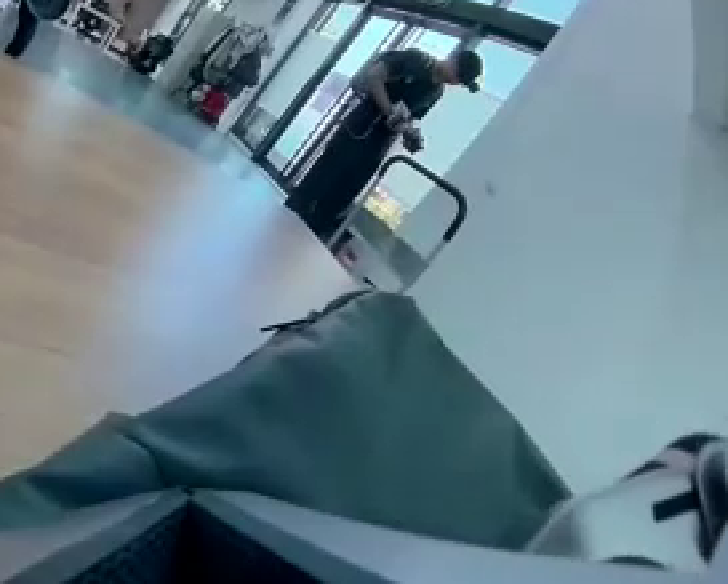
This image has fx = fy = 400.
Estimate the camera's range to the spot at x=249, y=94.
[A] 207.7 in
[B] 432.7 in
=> A
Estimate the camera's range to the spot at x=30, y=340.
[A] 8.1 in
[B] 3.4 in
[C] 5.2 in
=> C
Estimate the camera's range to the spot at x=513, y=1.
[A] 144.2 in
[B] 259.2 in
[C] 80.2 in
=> A
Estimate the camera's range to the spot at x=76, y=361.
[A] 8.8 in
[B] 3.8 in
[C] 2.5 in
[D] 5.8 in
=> D
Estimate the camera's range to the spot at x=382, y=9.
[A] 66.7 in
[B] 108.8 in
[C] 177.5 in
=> C
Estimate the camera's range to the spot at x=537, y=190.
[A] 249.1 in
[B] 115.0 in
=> B
